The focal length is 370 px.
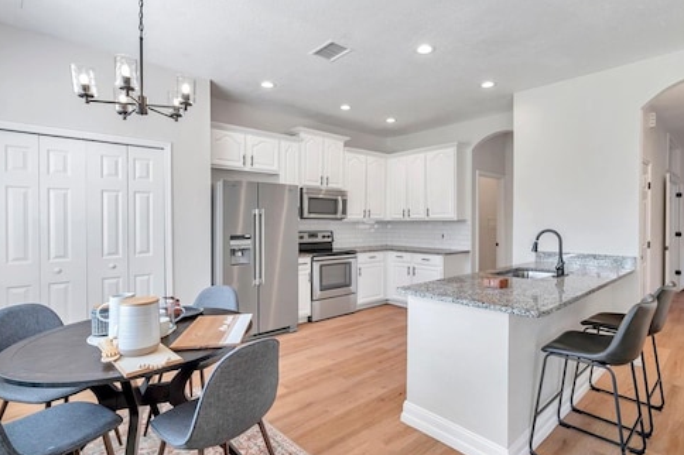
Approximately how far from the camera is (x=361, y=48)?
3.03 metres

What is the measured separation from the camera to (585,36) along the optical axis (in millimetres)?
2633

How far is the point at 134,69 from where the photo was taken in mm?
2018

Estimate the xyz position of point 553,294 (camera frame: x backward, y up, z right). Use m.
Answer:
(-2.02, -0.38, 1.21)

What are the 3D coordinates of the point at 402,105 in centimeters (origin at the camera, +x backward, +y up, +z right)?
(-454, 152, 77)

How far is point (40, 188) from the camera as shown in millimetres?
3096

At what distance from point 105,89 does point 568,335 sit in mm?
4001

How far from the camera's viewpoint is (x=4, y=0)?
2.59 meters

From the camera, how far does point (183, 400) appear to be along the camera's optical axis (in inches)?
81.2

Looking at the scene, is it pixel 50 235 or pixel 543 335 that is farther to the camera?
pixel 50 235

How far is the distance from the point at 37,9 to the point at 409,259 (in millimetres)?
4501

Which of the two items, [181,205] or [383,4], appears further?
[181,205]

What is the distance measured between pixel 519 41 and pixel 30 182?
3.93 m

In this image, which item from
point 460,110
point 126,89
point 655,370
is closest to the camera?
point 126,89

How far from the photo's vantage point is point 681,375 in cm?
288

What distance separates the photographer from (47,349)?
1805mm

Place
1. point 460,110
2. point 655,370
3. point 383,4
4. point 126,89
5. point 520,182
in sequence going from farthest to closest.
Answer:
point 460,110, point 520,182, point 655,370, point 383,4, point 126,89

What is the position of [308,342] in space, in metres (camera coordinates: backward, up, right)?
(-4.03, -1.22, -0.33)

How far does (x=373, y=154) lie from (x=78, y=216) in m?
3.78

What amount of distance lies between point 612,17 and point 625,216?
168cm

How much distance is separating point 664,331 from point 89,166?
20.3 feet

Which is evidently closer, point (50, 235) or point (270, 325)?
point (50, 235)

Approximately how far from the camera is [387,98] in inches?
168
